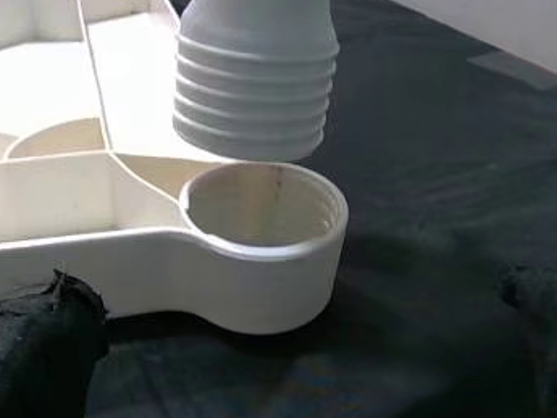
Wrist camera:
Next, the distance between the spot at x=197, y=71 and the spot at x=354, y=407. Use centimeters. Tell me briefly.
Around 10.4 centimetres.
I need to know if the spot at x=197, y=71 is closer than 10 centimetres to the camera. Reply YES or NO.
NO
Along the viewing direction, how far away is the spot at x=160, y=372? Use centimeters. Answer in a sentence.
I'd say 18.5 centimetres.
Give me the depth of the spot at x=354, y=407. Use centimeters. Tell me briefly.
About 18.2 centimetres from the camera.
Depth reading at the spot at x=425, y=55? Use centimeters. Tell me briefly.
Somewhere near 42.2 centimetres.
